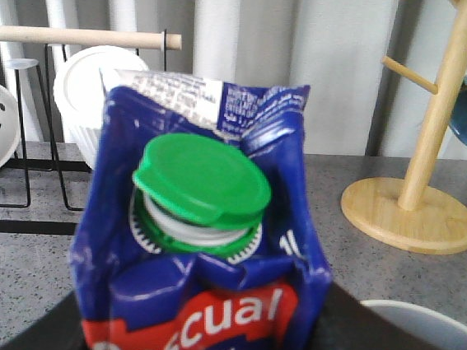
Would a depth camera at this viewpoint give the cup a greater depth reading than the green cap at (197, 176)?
Yes.

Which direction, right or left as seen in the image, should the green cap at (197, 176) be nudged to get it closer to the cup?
Right.

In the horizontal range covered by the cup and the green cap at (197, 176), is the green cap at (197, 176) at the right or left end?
Left.

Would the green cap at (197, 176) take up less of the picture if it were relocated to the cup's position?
Yes.

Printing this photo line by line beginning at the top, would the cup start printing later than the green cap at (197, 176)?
Yes.

